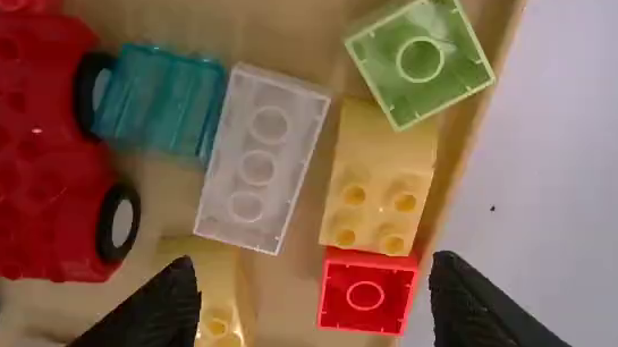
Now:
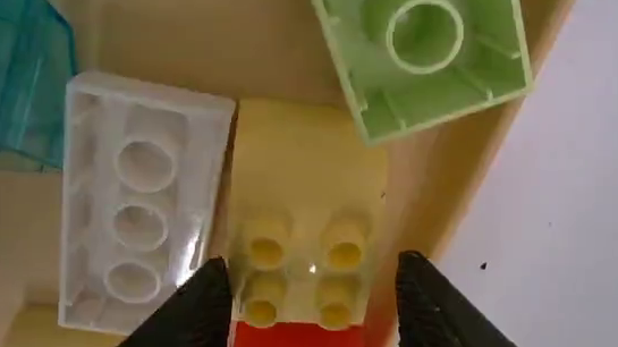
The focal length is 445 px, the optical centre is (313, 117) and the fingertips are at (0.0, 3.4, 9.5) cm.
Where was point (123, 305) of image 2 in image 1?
[236, 224]
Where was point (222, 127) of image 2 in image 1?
[323, 105]
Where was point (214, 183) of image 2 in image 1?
[314, 141]
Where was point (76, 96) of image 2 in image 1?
[234, 77]
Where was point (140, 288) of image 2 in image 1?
[250, 213]
